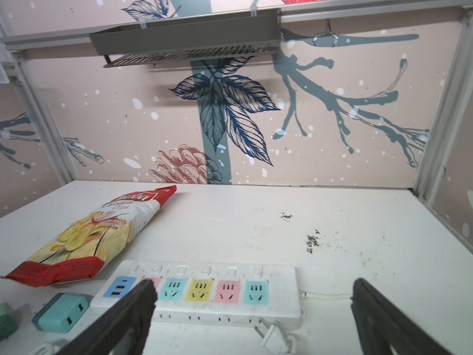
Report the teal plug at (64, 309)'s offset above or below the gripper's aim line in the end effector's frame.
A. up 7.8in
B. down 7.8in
B. down 7.8in
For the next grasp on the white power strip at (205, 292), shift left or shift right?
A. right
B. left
B. left
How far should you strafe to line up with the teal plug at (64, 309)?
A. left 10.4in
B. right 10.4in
A. left 10.4in
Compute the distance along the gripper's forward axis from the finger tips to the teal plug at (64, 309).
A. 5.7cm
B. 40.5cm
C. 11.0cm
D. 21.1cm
C. 11.0cm
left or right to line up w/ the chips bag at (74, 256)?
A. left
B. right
A. left
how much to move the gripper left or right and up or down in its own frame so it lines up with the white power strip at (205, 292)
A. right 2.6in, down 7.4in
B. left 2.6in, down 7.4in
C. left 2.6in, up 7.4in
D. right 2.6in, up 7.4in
B. left 2.6in, down 7.4in
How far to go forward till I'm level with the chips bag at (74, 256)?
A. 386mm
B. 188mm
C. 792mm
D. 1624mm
B. 188mm
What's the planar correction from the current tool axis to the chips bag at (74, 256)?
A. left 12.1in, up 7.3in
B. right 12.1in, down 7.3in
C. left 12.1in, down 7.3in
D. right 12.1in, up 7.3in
C. left 12.1in, down 7.3in
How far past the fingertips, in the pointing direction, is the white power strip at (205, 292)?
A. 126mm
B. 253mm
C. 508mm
A. 126mm
